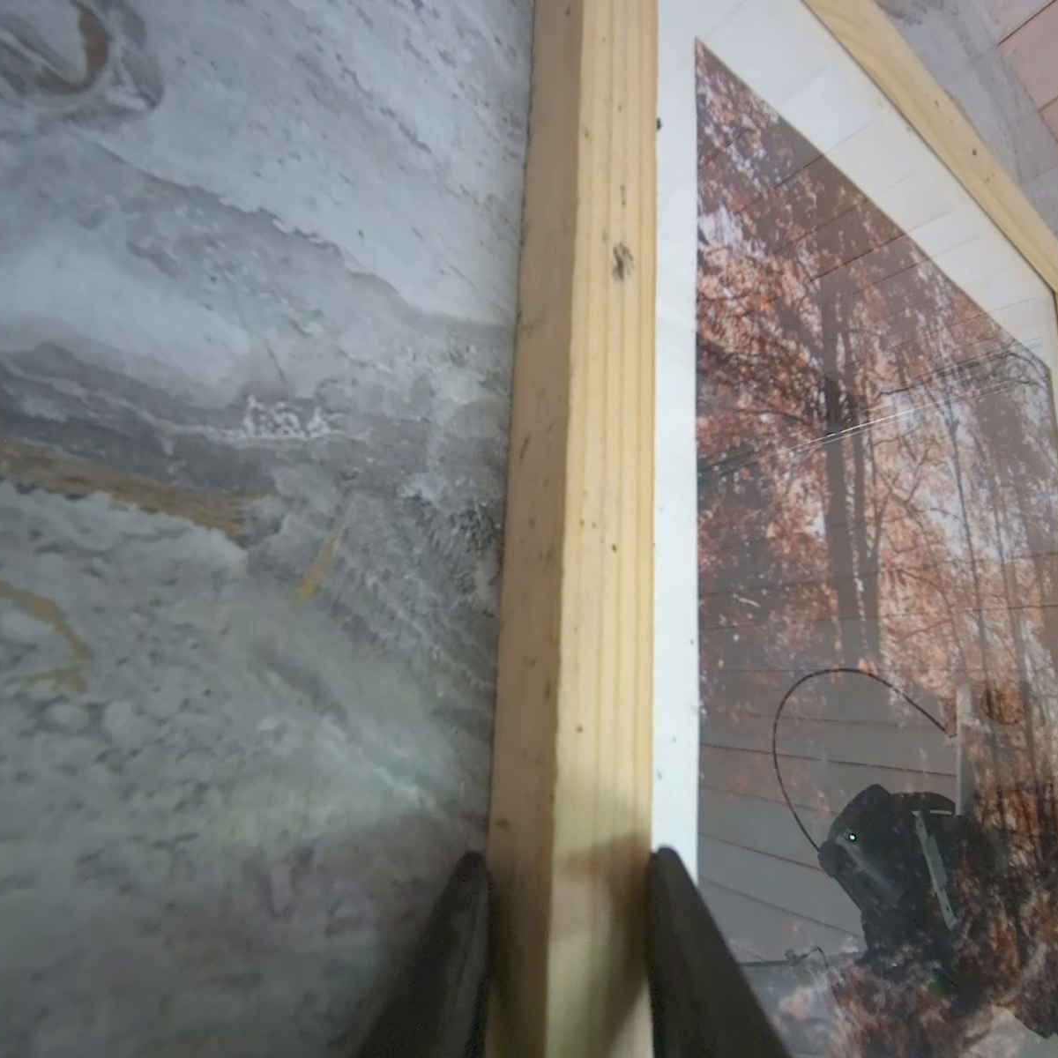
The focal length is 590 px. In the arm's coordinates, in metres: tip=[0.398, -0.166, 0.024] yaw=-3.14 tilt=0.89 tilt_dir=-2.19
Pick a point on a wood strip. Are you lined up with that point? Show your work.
Wood strip: pixel (569, 755)
Spot straight below the gripper: (562, 890)
Gap right in the picture ≈ -0.004 m
Gap up in the picture ≈ 0.019 m
Picture right, in the arm's axes = (cos(yaw), sin(yaw)) = (cos(-3.14), sin(-3.14)) = (-1.000, -0.002)
Picture up, in the arm's axes = (-sin(yaw), cos(yaw)) = (0.002, -1.000)
Move = gap right * picture right + gap up * picture up = -0.004 * (-1.000, -0.002) + 0.019 * (0.002, -1.000) = (0.004, -0.019) m
Goal = tip + move = (0.398, -0.166) + (0.004, -0.019) = (0.402, -0.185) m
Length of the move = sqrt(0.004^2 + (-0.019)^2) = 0.019 m
Lined up (within 0.02 m)? 0.019 < 0.02, so yes
